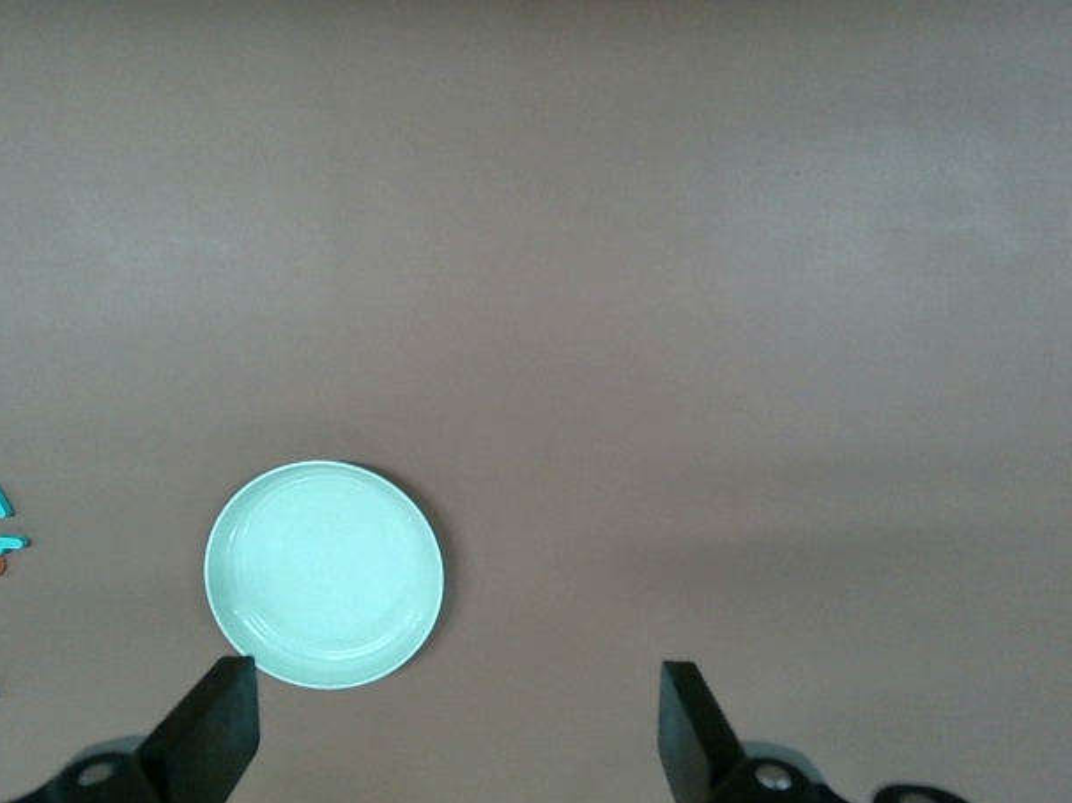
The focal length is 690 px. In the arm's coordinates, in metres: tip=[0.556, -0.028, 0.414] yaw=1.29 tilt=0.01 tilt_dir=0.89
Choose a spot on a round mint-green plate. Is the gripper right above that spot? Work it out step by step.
Round mint-green plate: at (322, 565)
Spot straight below the gripper: (488, 439)
Error right in the picture ≈ -0.142 m
Error up in the picture ≈ -0.107 m
Picture right, in the arm's axes = (cos(yaw), sin(yaw)) = (cos(1.29), sin(1.29)) = (0.277, 0.961)
Picture up, in the arm's axes = (-sin(yaw), cos(yaw)) = (-0.961, 0.277)
Move = error right · picture right + error up · picture up = -0.142 · (0.277, 0.961) + (-0.107) · (-0.961, 0.277) = (0.063, -0.166) m
Target = tip + move = (0.556, -0.028) + (0.063, -0.166) = (0.619, -0.194) m
Distance to move = √(0.063² + (-0.166)²) = 0.178 m
Lined up (within 0.02 m)? 0.178 ≥ 0.02, so no
